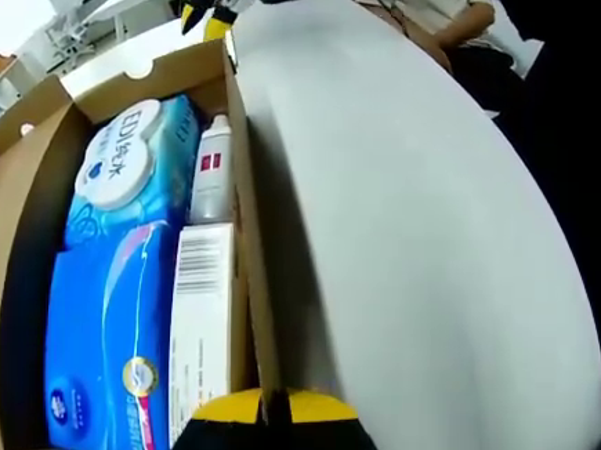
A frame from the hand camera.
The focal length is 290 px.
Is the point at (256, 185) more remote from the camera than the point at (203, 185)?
Yes

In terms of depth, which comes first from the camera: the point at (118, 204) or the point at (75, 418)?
The point at (75, 418) is closest.

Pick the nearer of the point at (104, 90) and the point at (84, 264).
the point at (84, 264)

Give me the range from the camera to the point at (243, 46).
About 37.4 cm.

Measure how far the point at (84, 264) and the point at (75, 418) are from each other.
Around 9.8 cm, point to point.

